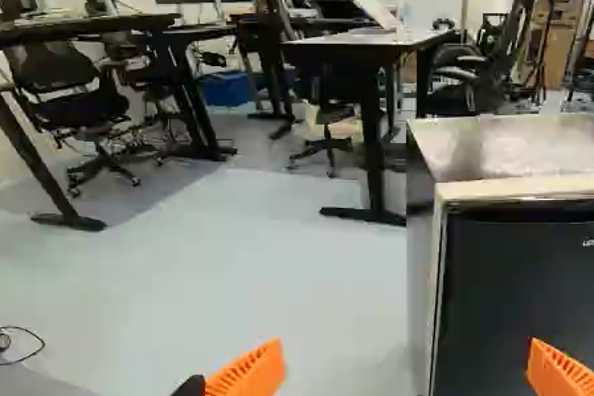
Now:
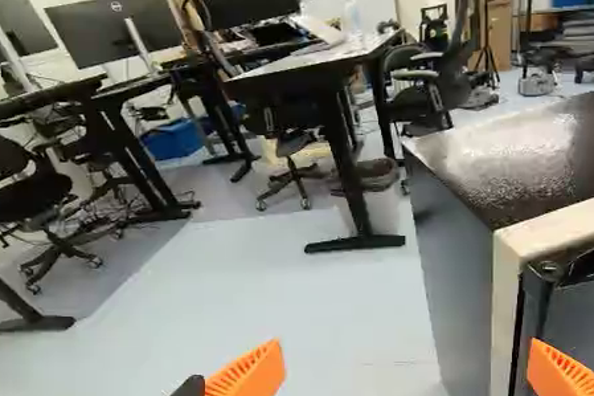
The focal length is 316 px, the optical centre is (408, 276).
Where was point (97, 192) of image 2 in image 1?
[147, 121]
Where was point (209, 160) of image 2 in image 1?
[254, 115]
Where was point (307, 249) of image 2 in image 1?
[321, 212]
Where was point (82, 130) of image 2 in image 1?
[147, 60]
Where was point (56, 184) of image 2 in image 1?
[114, 103]
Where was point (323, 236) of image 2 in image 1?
[339, 203]
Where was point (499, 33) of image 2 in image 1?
[556, 53]
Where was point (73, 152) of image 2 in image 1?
[135, 79]
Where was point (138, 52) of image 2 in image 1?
[212, 0]
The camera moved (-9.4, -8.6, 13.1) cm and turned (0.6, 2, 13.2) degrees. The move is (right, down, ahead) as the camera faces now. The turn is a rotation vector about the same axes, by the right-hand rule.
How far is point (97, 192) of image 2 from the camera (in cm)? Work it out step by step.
Match in image 1: (147, 121)
Lens distortion: too large to triangulate
Depth by eye ≈ 292.7 cm
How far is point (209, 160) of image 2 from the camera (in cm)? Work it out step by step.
Match in image 1: (254, 115)
Lens distortion: small
Corrected for the turn = (254, 115) rotated by (-0.6, -2, -13.2) degrees = (208, 157)
Shift in y = 157 - 160 = -3 px, too small to triangulate
Depth by eye ≈ 352.0 cm
